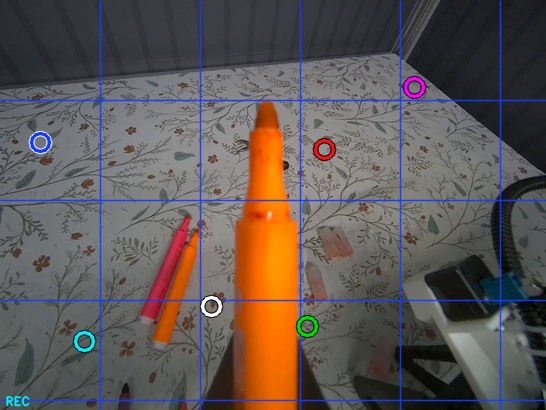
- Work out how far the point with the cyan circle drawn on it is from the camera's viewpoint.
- 213 mm.
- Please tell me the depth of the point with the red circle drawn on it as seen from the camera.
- 413 mm.
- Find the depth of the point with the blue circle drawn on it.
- 324 mm.
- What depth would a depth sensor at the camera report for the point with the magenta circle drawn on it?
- 583 mm.
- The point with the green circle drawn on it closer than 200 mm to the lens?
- No.
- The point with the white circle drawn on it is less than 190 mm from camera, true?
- No.
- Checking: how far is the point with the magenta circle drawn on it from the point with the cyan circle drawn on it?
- 755 mm.
